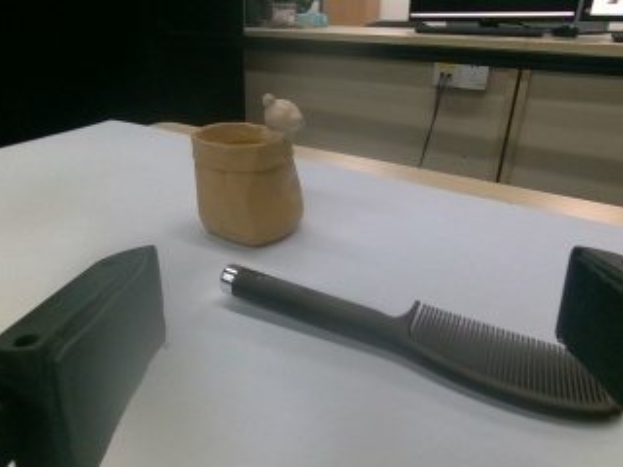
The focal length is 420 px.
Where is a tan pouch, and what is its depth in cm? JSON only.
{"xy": [250, 203], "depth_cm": 30.4}
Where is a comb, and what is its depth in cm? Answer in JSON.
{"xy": [516, 368], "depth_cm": 20.8}
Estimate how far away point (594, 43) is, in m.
1.09
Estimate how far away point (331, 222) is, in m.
0.36
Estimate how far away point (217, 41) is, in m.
1.38
